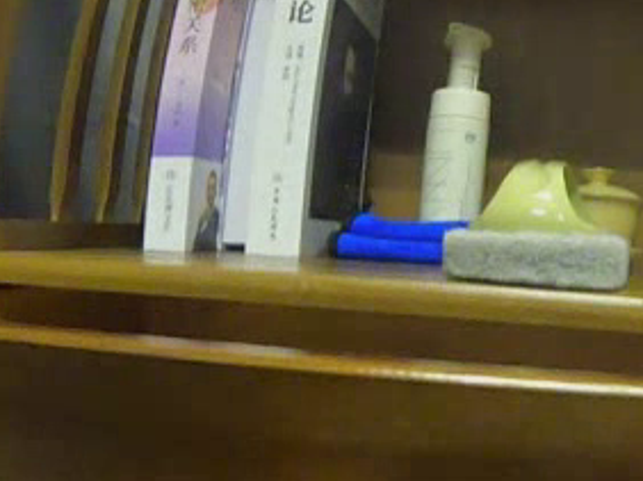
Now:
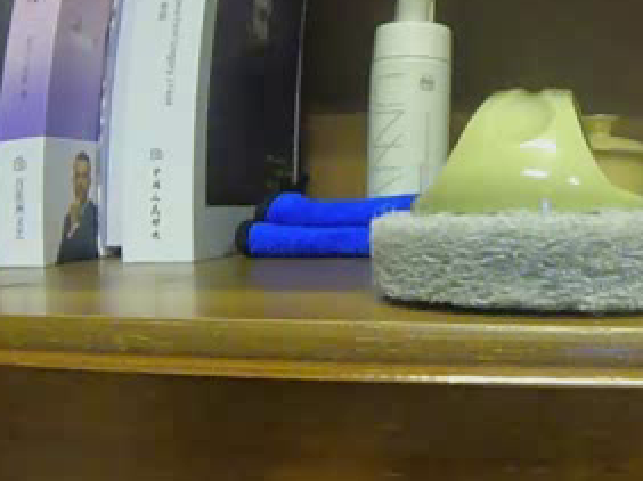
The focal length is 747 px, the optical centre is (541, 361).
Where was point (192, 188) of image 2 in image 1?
[301, 204]
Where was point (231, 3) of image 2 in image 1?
[331, 68]
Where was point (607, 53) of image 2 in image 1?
[611, 120]
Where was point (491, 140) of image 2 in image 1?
[514, 192]
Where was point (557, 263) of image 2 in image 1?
[545, 261]
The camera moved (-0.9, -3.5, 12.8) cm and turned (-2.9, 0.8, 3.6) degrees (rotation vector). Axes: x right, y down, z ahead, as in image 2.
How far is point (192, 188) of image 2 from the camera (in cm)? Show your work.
Match in image 1: (301, 204)
Lens distortion: too large to triangulate
Depth by eye ≈ 27.7 cm
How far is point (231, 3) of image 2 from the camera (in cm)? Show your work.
Match in image 1: (331, 68)
Lens distortion: too large to triangulate
Depth by eye ≈ 28.7 cm
